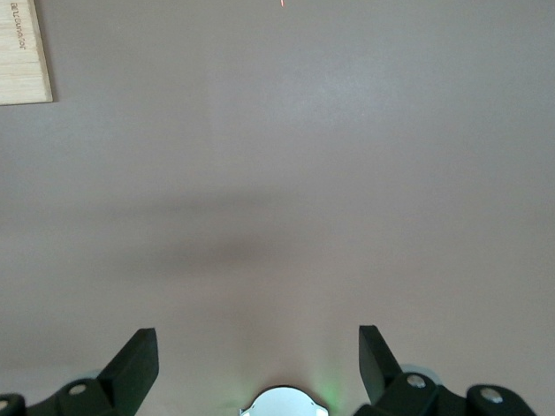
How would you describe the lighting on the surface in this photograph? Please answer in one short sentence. The lighting is soft and diffuse, with a faint bright sheen towards the upper right.
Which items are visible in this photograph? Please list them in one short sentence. Two black gripper fingers, a pale wooden piece with lettering, and a white rounded object are visible on or above a plain greyish surface.
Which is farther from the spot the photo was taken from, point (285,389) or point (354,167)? Point (285,389).
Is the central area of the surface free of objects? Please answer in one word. Yes
